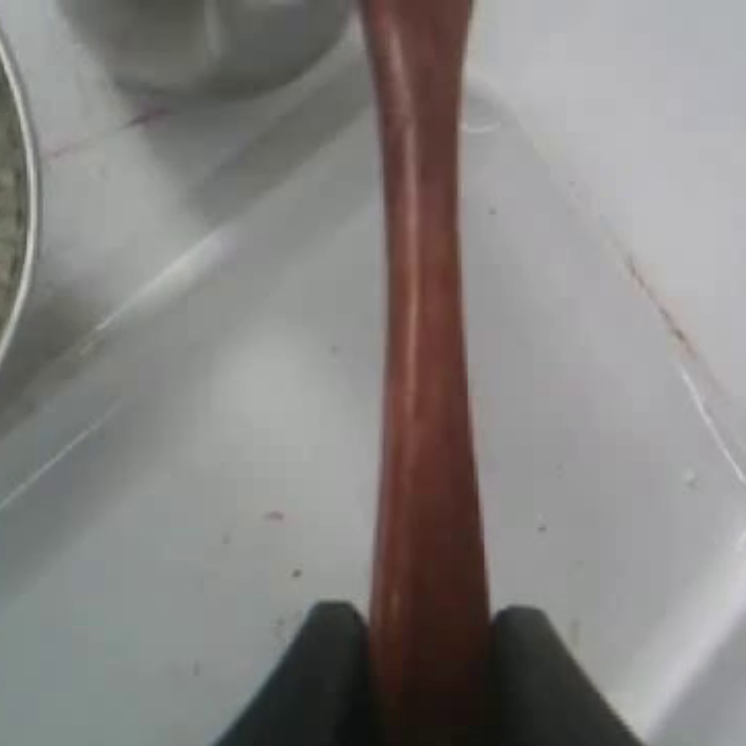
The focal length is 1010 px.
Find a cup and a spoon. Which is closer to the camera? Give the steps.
Cup: pixel (211, 42), depth: about 22.2 cm
Spoon: pixel (419, 371), depth: about 10.7 cm
Depths: 10.7 < 22.2
Closer: spoon
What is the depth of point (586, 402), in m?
0.314
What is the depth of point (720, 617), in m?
0.331
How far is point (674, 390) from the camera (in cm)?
33.0
